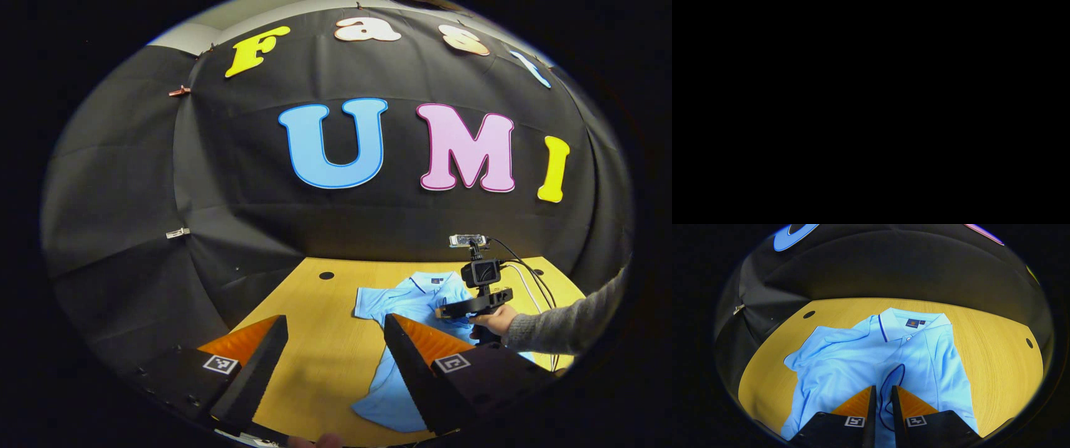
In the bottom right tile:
Comparing how far point x=935, y=285 and the light blue polo shirt @ x=853, y=366 are from the camera, the farther is point x=935, y=285.
Comparing how far point x=808, y=309 and point x=965, y=376 are from the camera, the farther is point x=808, y=309.
Comparing how far point x=967, y=390 and point x=941, y=262 are from the camera, the farther is point x=941, y=262.
The image puts point x=876, y=358 at a depth of 20 centimeters.
From the viewpoint of this photo, point x=937, y=331 is 20 centimeters away.
Measured point to point, point x=935, y=285 and the light blue polo shirt @ x=853, y=366 are 31 centimeters apart.
